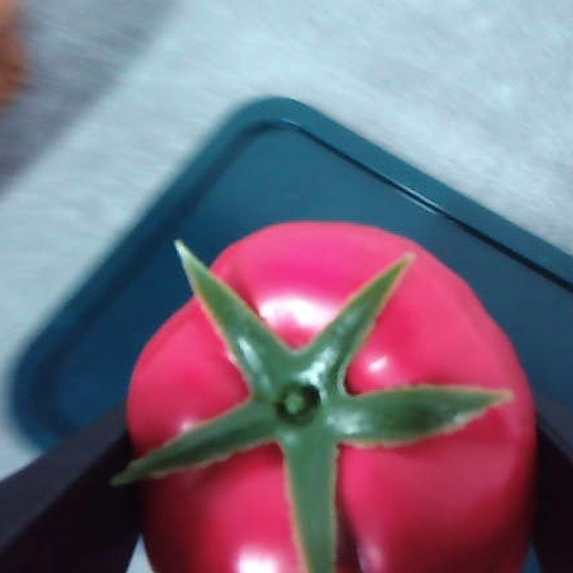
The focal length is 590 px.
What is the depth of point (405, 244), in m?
0.108
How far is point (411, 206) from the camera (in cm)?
23.1
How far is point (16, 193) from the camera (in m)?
0.247
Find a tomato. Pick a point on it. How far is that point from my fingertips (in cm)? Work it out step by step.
Where the fingertips would meet: pixel (336, 398), depth ≈ 12.3 cm
Tomato: pixel (331, 408), depth ≈ 9.1 cm
Forward = object depth − fingertip depth = 9.1 − 12.3 = -3.2 cm
Right of the fingertips ≈ -0.1 cm
Down from the fingertips ≈ -0.6 cm
Straight-line distance = √(forward² + right² + down²) = √((-3.2)² + (-0.1)² + (-0.6)²) = 3.3 cm
